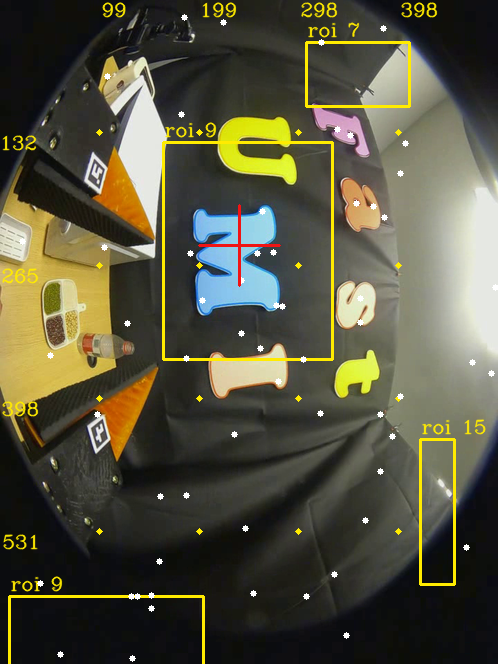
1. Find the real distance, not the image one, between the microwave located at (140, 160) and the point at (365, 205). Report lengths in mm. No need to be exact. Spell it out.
Nine hundred ten millimetres
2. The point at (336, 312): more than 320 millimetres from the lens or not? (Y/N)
Y
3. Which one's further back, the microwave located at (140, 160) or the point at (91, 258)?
The point at (91, 258)
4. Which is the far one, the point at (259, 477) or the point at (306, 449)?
The point at (306, 449)
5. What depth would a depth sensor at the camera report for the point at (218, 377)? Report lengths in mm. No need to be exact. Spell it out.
Seven hundred forty-nine millimetres
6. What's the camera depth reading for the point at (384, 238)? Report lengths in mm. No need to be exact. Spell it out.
Seven hundred twenty-one millimetres
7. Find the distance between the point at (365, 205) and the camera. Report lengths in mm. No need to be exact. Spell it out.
Six hundred seventy-five millimetres
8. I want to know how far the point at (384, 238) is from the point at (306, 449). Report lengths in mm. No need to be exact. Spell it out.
Nine hundred fifty-nine millimetres
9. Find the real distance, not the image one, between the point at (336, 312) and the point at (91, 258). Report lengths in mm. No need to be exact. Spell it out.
Eight hundred eighty-eight millimetres
